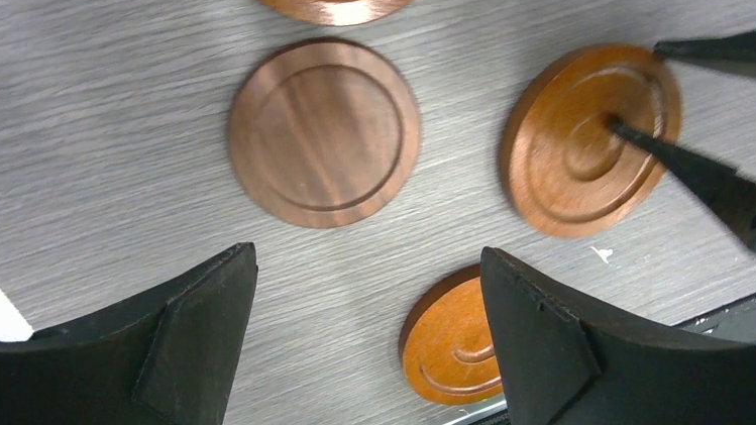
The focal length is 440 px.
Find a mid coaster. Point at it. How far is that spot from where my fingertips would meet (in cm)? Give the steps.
Where the fingertips would meet: at (367, 254), depth ≈ 14.9 cm
Mid coaster: at (577, 178), depth ≈ 24.6 cm
Forward = object depth - fingertip depth = 24.6 - 14.9 = 9.7 cm
Right of the fingertips ≈ 11.8 cm
Down from the fingertips ≈ -3.1 cm
Straight-line distance = √(forward² + right² + down²) = √(9.7² + 11.8² + (-3.1)²) = 15.6 cm
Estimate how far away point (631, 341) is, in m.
0.067
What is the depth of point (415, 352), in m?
0.270
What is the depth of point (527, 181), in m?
0.240
